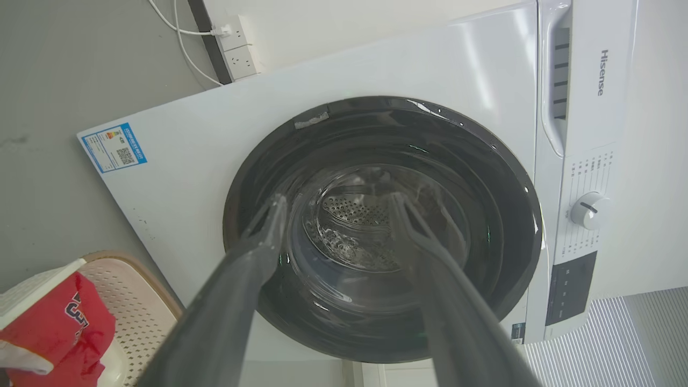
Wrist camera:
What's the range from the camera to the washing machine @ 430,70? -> Approx. 35.1 cm
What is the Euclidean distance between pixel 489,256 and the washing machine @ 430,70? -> Approx. 30.7 cm
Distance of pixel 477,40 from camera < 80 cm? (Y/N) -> Y
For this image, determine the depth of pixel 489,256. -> Approx. 42.8 cm
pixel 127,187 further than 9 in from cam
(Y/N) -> Y
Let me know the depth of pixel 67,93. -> Approx. 47.0 cm
